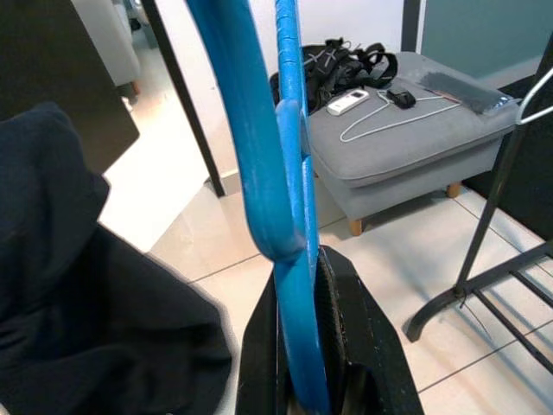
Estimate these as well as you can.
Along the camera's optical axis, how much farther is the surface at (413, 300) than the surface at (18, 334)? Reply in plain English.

Around 744 millimetres deeper.

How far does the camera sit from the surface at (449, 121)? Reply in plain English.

The surface at (449, 121) sits about 941 millimetres away.

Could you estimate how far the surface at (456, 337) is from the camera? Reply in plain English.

About 836 millimetres from the camera.

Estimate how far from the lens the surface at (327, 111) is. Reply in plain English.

It's roughly 1082 millimetres from the lens.

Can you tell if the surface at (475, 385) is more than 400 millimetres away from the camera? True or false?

True

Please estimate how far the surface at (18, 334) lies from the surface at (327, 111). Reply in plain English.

Close to 1013 millimetres.

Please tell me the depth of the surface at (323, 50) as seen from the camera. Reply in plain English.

Close to 1128 millimetres.

